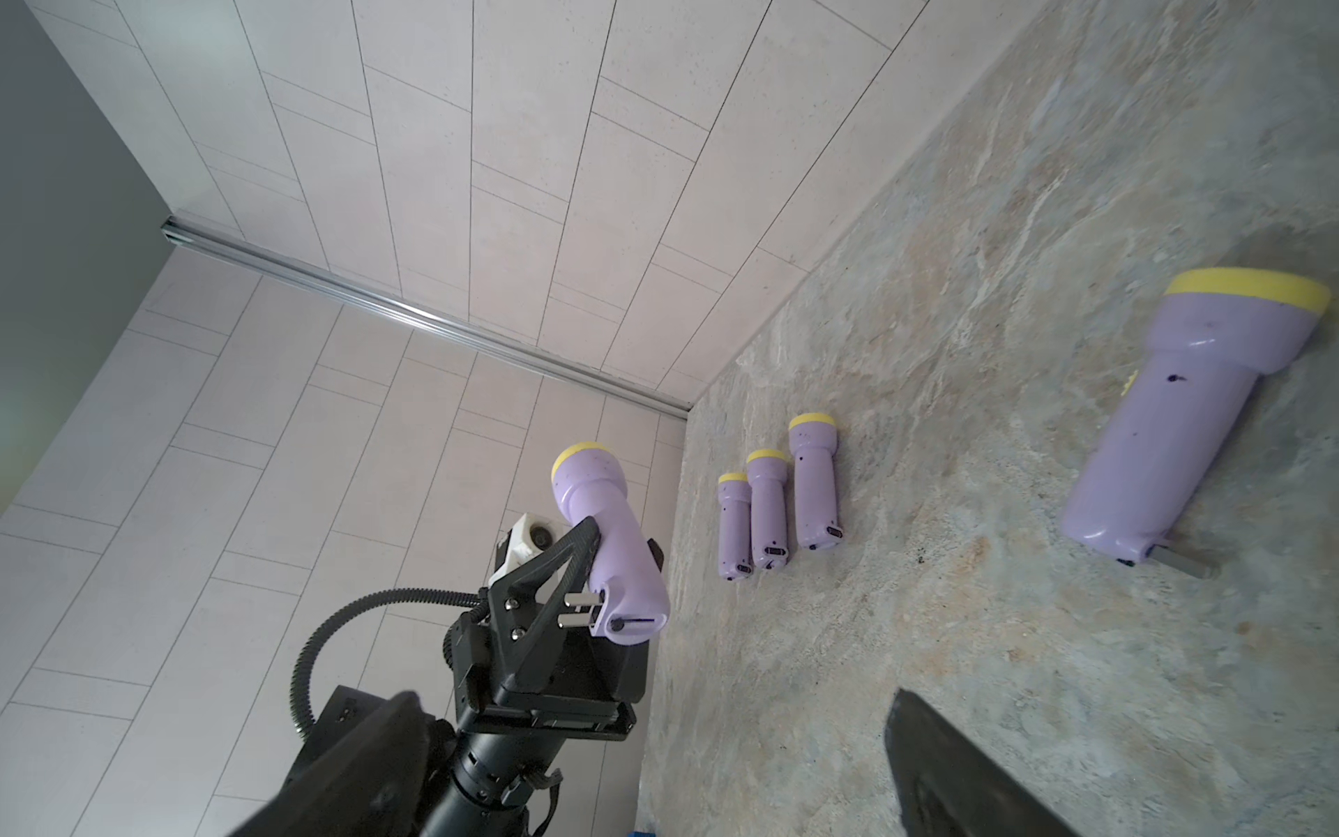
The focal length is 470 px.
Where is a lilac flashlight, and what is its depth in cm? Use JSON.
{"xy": [811, 428], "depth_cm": 46.9}
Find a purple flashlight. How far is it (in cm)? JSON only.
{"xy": [588, 472], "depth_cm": 30.1}
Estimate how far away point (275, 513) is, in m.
0.707
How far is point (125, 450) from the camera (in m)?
0.672
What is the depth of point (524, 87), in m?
0.506
